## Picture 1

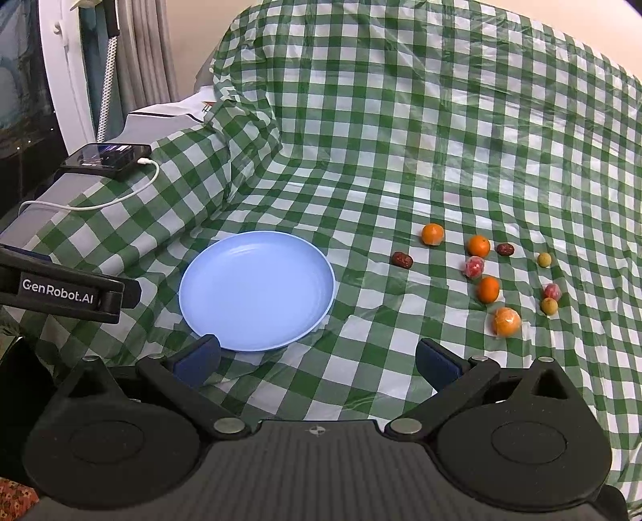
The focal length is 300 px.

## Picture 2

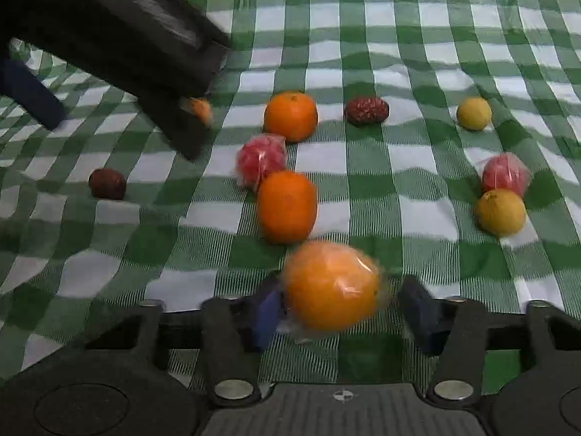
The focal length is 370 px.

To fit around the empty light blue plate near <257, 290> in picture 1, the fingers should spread twenty centimetres.
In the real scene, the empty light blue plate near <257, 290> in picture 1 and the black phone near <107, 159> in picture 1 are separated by twenty-nine centimetres, point to point.
